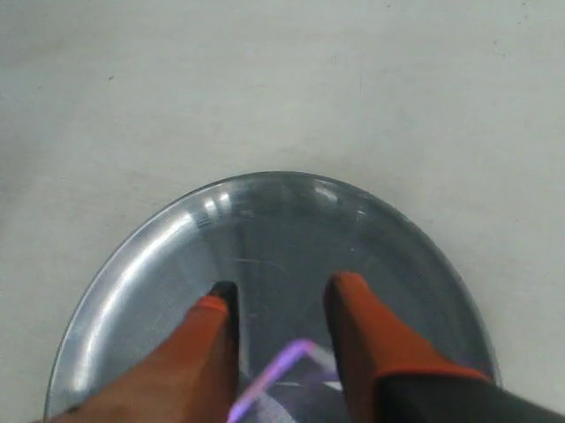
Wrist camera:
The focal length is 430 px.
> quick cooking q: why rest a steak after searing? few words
so it keeps its juices
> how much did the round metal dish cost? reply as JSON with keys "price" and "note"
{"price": null, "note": "can't tell the price from a photo"}
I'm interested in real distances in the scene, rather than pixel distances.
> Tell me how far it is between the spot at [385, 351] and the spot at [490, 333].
19.5 cm
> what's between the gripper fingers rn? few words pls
a thin, bent purple object
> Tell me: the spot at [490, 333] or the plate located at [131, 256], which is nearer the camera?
the spot at [490, 333]
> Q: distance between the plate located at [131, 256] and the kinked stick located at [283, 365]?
12.5 cm
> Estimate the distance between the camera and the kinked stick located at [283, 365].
26.0 cm
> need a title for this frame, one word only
Manipulation
